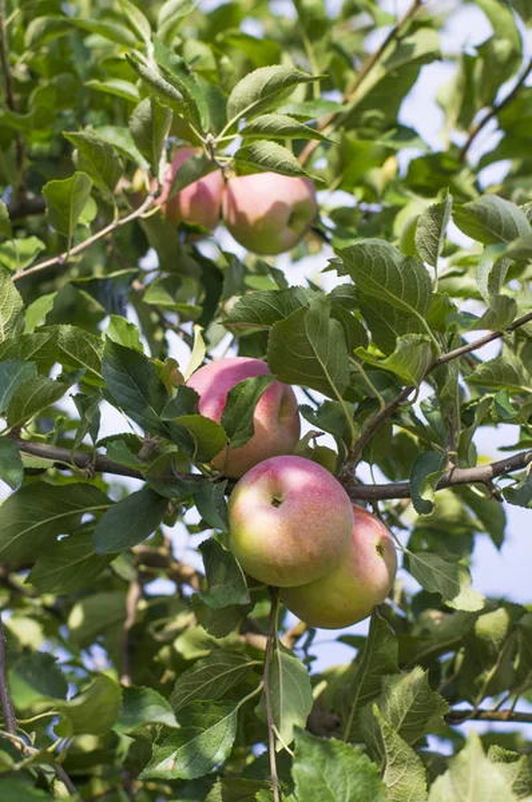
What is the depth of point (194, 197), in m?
2.443
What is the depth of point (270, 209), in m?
2.446
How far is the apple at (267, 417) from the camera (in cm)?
222.6
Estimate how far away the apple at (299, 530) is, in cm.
216.6
